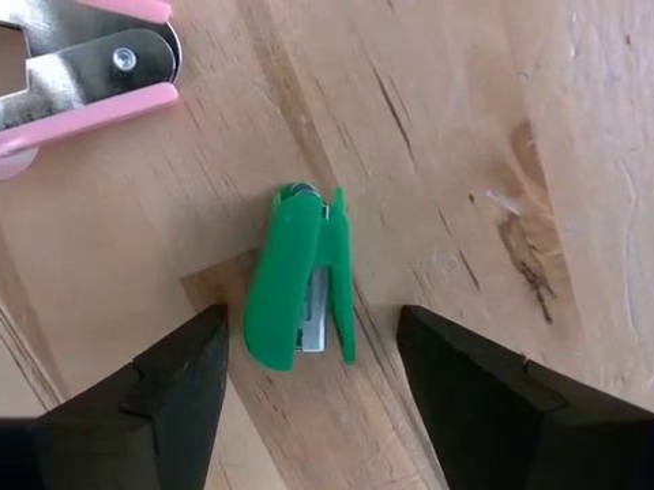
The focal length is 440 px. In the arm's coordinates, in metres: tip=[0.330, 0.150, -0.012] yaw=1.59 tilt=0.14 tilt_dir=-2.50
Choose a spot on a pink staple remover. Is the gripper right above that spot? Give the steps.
Pink staple remover: pixel (33, 68)
Going straight down, the gripper lands at: (323, 320)
Error right in the picture: about -0.054 m
Error up in the picture: about 0.057 m
Picture right, in the arm's axes = (cos(yaw), sin(yaw)) = (cos(1.59), sin(1.59)) = (-0.019, 1.000)
Picture up, in the arm's axes = (-sin(yaw), cos(yaw)) = (-1.000, -0.019)
Move = error right * picture right + error up * picture up = -0.054 * (-0.019, 1.000) + 0.057 * (-1.000, -0.019) = (-0.056, -0.055) m
New position = tip + move = (0.330, 0.150) + (-0.056, -0.055) = (0.274, 0.095) m
Distance to move = sqrt((-0.056)^2 + (-0.055)^2) = 0.078 m
Lined up (within 0.02 m)? 0.078 >= 0.02, so no
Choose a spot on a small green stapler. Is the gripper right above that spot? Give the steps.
Small green stapler: pixel (309, 283)
Going straight down, the gripper lands at: (323, 320)
Error right in the picture: about -0.004 m
Error up in the picture: about 0.015 m
Picture right, in the arm's axes = (cos(yaw), sin(yaw)) = (cos(1.59), sin(1.59)) = (-0.019, 1.000)
Picture up, in the arm's axes = (-sin(yaw), cos(yaw)) = (-1.000, -0.019)
Move = error right * picture right + error up * picture up = -0.004 * (-0.019, 1.000) + 0.015 * (-1.000, -0.019) = (-0.015, -0.004) m
New position = tip + move = (0.330, 0.150) + (-0.015, -0.004) = (0.315, 0.146) m
Distance to move = sqrt((-0.015)^2 + (-0.004)^2) = 0.016 m
Lined up (within 0.02 m)? 0.016 < 0.02, so yes
